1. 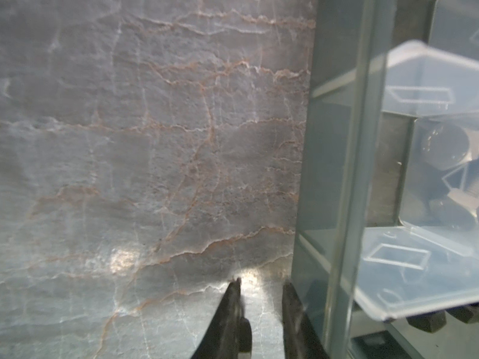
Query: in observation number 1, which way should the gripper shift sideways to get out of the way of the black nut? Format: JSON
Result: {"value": "left"}
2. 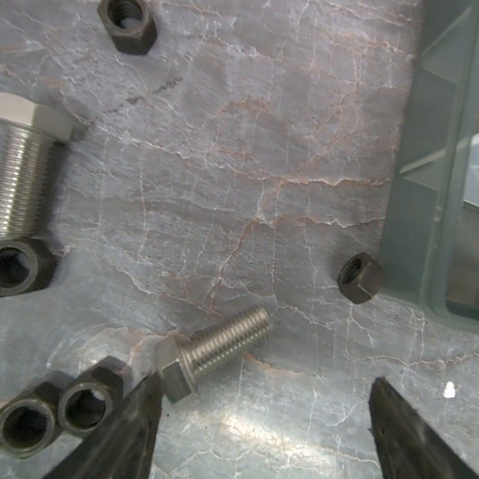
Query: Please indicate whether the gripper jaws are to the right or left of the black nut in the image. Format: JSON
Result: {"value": "right"}
